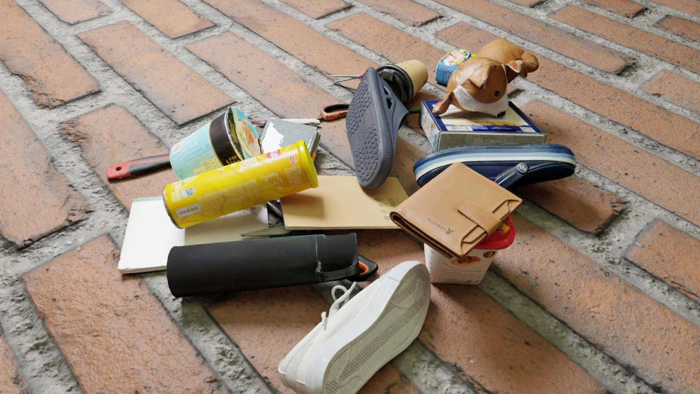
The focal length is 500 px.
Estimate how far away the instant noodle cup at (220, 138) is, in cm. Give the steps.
Edges: (168, 155), (254, 127)
Physical size across the view: about 14.3 cm
Size in pixels = sqrt((254 - 168)^2 + (155 - 127)^2) = 90 px
Distance from the camera = focal length * physical size / size in pixels = 500 * 14.3 / 90 = 79.4 cm
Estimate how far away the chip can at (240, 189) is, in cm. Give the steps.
Edges: (165, 208), (313, 162)
Physical size across the view: about 22.3 cm
Size in pixels = sqrt((313 - 165)^2 + (208 - 162)^2) = 155 px
Distance from the camera = focal length * physical size / size in pixels = 500 * 22.3 / 155 = 71.9 cm
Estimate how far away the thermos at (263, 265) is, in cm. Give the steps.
Edges: (166, 272), (358, 254)
Physical size across the view: about 24.9 cm
Size in pixels = sqrt((358 - 166)^2 + (272 - 254)^2) = 193 px
Distance from the camera = focal length * physical size / size in pixels = 500 * 24.9 / 193 = 64.5 cm
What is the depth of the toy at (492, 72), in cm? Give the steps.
Edges: (497, 39), (442, 114)
Physical size across the view: about 16.4 cm
Size in pixels = sqrt((497 - 442)^2 + (114 - 39)^2) = 93 px
Distance from the camera = focal length * physical size / size in pixels = 500 * 16.4 / 93 = 88.2 cm
